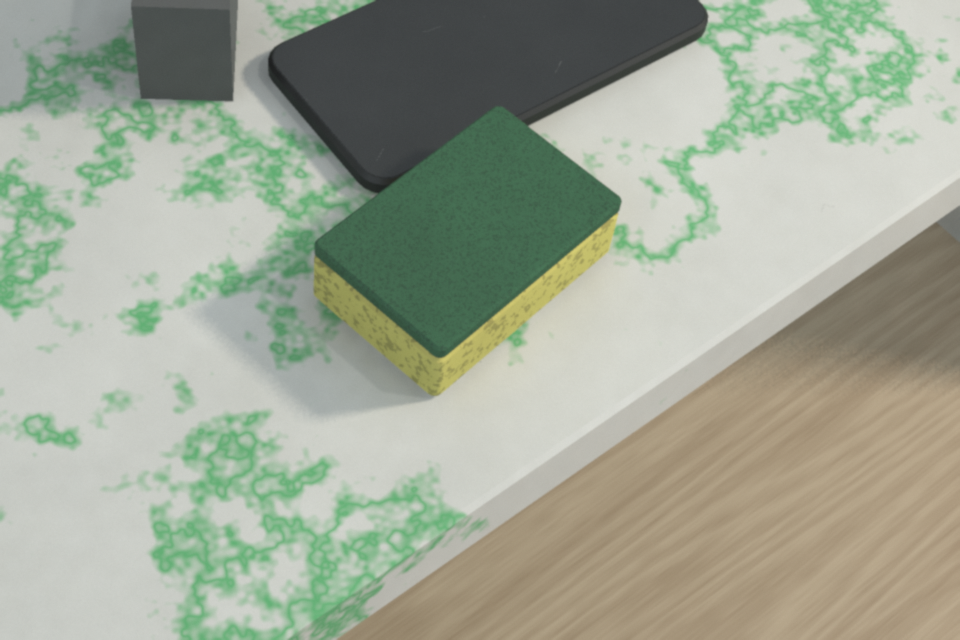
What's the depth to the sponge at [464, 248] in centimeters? approx. 54.3 centimetres
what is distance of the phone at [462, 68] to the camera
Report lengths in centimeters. approx. 61.6 centimetres
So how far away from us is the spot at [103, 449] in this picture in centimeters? approx. 52.3 centimetres
